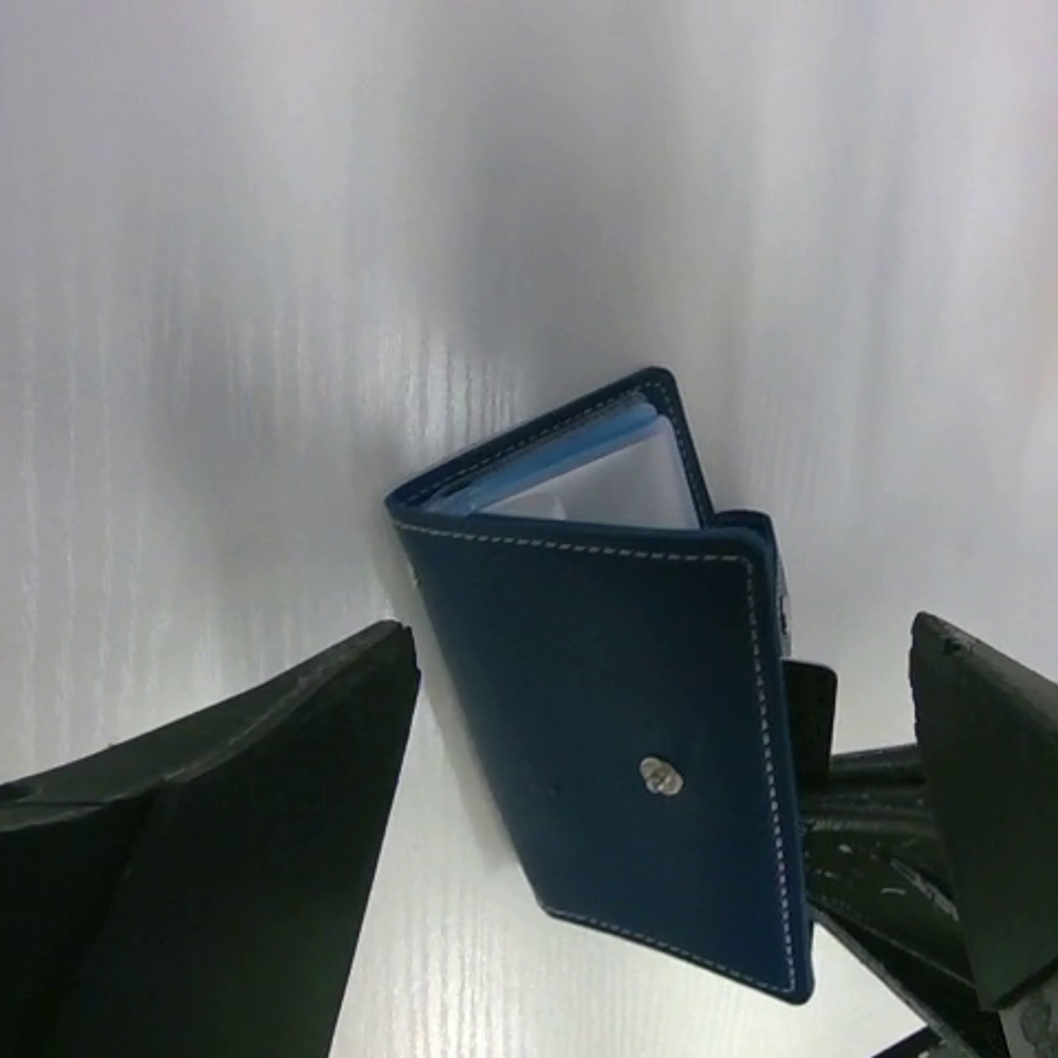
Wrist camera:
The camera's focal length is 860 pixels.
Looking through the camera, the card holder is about 5.9 in away.
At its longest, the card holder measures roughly 5.0 in.
